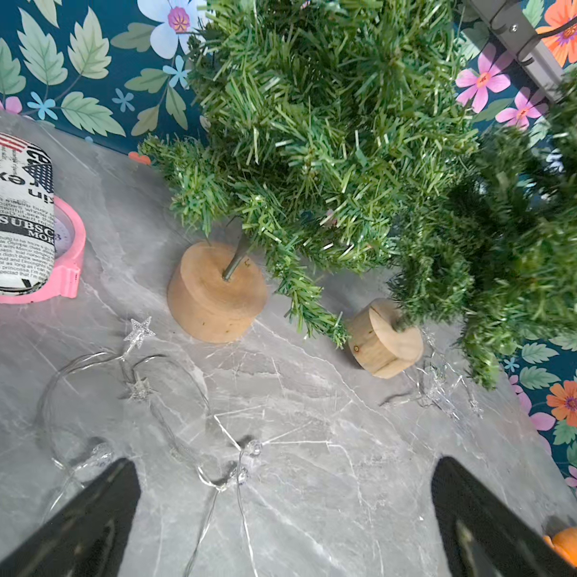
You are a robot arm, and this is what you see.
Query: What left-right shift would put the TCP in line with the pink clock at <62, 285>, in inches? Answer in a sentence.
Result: The left/right displacement of the pink clock at <62, 285> relative to the tool tip is 8.5 in left.
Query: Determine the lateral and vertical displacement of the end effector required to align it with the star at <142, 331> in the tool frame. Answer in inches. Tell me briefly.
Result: The gripper should go 6.1 in left and 3.8 in down.
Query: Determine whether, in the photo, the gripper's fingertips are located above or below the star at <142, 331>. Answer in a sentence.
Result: The gripper's fingertips appear below the star at <142, 331> in the photo.
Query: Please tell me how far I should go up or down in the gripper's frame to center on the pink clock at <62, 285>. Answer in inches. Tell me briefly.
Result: Go 1.8 in down.
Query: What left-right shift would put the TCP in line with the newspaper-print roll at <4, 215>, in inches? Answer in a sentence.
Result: The left/right displacement of the newspaper-print roll at <4, 215> relative to the tool tip is 8.7 in left.
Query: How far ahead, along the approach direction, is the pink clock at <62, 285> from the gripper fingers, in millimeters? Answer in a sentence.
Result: The along-axis distance from the fingertips to the pink clock at <62, 285> works out to 212 mm.
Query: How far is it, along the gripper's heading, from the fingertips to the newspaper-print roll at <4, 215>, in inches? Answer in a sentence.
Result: For the fingertips to be even with the newspaper-print roll at <4, 215>, the arm must advance 7.3 in.
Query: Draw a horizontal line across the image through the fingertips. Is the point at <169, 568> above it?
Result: No.
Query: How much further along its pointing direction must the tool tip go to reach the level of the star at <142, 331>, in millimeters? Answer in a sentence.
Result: The gripper's remaining advance to be level with the star at <142, 331> is 218 mm.
